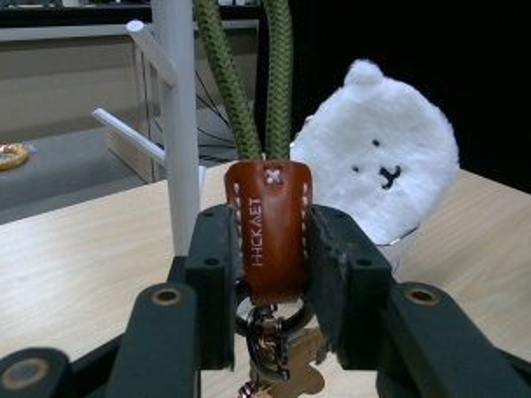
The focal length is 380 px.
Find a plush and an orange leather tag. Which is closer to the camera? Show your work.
Plush: at (376, 144), depth ~ 30.0 cm
Orange leather tag: at (268, 184), depth ~ 9.8 cm
Comparison: 9.8 < 30.0
Closer: orange leather tag
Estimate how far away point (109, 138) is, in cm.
214.2
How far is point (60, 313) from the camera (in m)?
0.301
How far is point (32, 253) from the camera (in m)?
0.362
